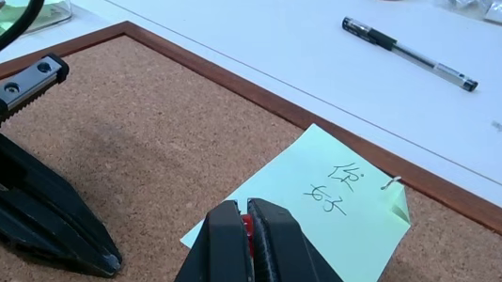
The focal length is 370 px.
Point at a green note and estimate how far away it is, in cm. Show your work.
Position in the image: (353, 218)
Opposite edges: (273, 159), (391, 254)
Apparent span = sqrt((391 - 273)**2 + (254 - 159)**2) = 151 px
True span ~ 5.4 cm
Distance from the camera = focal length * true span / apparent span = 370 * 5.4 / 151 = 13.2 cm
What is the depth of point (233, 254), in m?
0.071
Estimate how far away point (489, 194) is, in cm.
21.9
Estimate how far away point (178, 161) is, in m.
0.208
